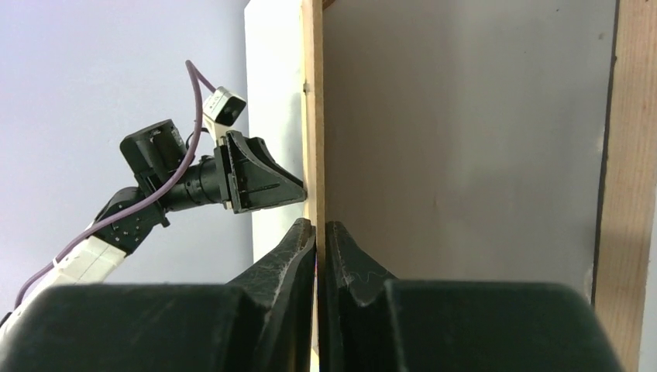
Operator: Is the spot at (x=238, y=105) in excess of 29 inches from the lens? (yes/no)
Robot: no
Operator: Which is farther from the spot the photo was taken from, the spot at (x=32, y=168) or the spot at (x=125, y=204)?
Robot: spot at (x=32, y=168)
Operator: What depth would a depth sensor at the camera report for the spot at (x=68, y=125), in inches? No need to be exact. Just the number.
Robot: 26
Operator: Who's farther from the camera here, the spot at (x=289, y=281) or the spot at (x=23, y=107)?
Robot: spot at (x=23, y=107)
Operator: Determine the distance from the spot at (x=125, y=204) to the spot at (x=23, y=107). In inches, please. No need to be exact. Just the number.
Robot: 17
Operator: Let me check the distance from the spot at (x=289, y=281) to the spot at (x=476, y=317). In inches, please. No need to be exact. Just the number.
Robot: 2
